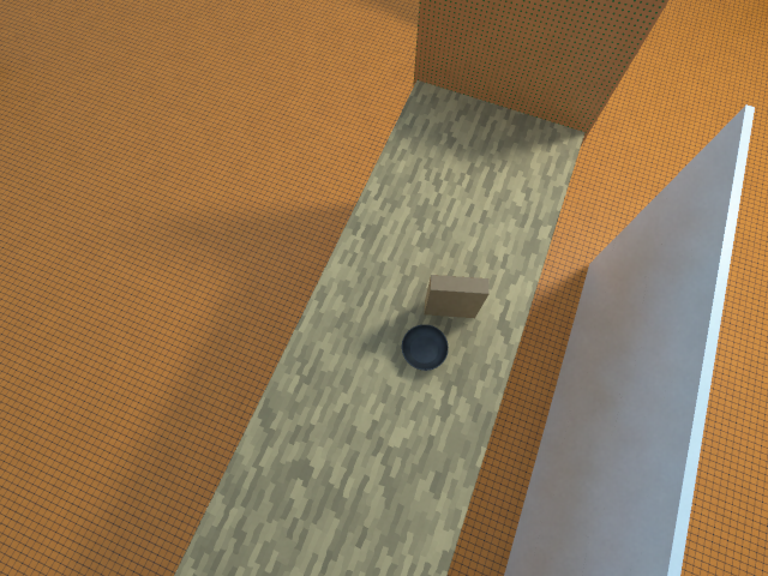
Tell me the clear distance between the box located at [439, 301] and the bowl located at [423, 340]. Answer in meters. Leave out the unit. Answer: 0.03
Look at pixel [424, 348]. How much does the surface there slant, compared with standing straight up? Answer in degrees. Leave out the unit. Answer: 90
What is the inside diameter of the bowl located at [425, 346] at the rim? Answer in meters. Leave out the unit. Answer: 0.11
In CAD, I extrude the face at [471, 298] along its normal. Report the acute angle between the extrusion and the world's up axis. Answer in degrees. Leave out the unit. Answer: 89
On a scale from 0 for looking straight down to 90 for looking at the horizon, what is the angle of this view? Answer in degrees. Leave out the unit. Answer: 21
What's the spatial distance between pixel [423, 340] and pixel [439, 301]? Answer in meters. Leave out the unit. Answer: 0.12
